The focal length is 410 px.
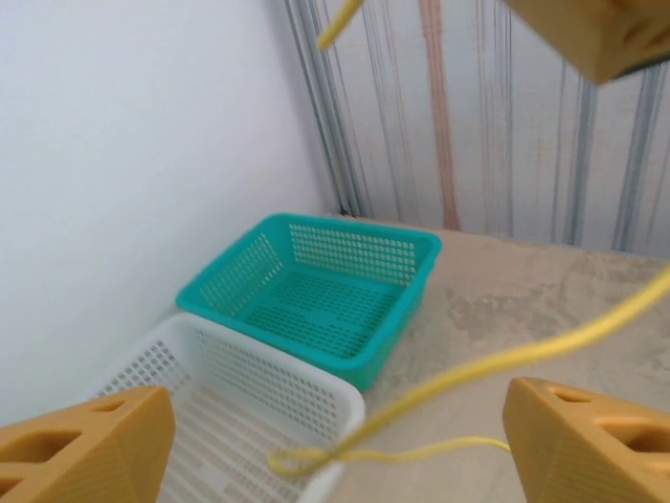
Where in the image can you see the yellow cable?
[461, 371]

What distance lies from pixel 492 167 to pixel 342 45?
354mm

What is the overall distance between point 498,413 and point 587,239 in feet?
1.336

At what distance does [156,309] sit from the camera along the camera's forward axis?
69.0 centimetres

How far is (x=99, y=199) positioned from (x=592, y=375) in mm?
686

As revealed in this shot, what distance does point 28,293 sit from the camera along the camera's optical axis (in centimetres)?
53.6

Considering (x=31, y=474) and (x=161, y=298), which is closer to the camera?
(x=31, y=474)

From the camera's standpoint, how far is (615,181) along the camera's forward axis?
2.069ft

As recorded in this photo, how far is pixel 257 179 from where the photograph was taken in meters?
0.813

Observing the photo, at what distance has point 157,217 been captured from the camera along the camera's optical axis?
2.164 ft

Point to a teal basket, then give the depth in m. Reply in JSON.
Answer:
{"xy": [325, 293], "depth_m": 0.710}

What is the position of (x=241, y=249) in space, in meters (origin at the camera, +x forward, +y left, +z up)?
(0.725, 0.159, -0.002)

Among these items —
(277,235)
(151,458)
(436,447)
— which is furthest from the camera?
(277,235)

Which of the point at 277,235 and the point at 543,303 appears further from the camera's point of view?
the point at 277,235

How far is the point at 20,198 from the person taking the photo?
20.03 inches

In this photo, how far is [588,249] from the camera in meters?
0.646

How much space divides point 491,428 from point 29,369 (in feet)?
1.982

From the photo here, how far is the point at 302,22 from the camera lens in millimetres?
757

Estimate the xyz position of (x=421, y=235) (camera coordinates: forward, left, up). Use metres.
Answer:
(0.606, -0.134, 0.020)
